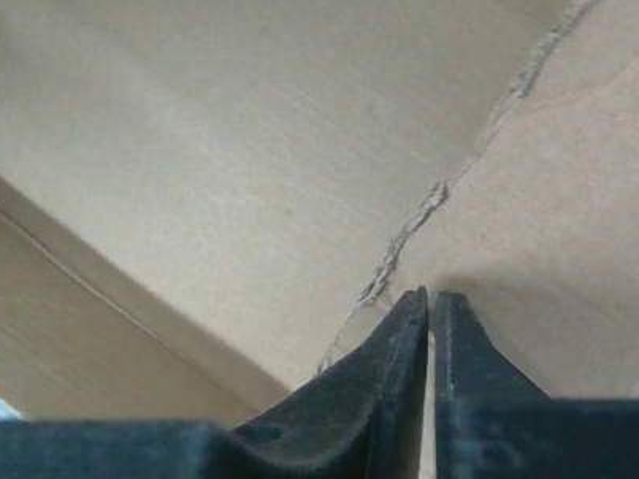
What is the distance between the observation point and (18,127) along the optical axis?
0.271m

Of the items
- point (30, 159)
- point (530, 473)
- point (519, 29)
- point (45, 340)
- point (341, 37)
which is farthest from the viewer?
point (30, 159)

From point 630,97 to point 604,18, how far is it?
15 millimetres

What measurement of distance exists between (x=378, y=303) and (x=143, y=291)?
135mm

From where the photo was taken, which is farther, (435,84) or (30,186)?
(30,186)

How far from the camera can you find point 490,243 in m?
0.132

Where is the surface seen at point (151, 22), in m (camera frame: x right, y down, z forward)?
(-0.054, -0.072, 0.241)

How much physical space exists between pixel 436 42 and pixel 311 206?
66 mm

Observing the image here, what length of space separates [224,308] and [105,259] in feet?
0.161

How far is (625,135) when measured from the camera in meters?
0.118

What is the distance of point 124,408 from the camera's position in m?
0.237

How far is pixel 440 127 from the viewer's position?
0.665 ft

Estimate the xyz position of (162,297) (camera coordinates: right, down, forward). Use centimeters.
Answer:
(-5.3, 2.0, 25.6)

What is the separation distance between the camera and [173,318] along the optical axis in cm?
25.5

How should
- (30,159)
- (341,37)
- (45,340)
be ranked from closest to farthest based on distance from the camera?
(341,37)
(45,340)
(30,159)

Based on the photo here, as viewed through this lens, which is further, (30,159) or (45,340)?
(30,159)

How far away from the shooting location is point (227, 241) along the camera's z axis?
24.1 cm

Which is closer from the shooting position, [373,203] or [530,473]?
[530,473]

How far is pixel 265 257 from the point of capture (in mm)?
236

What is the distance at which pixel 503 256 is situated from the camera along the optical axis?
0.429 feet

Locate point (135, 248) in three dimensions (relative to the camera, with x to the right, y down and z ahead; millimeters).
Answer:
(-62, 3, 258)

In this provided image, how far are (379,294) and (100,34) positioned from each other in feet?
0.519

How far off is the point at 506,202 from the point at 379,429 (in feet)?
0.213
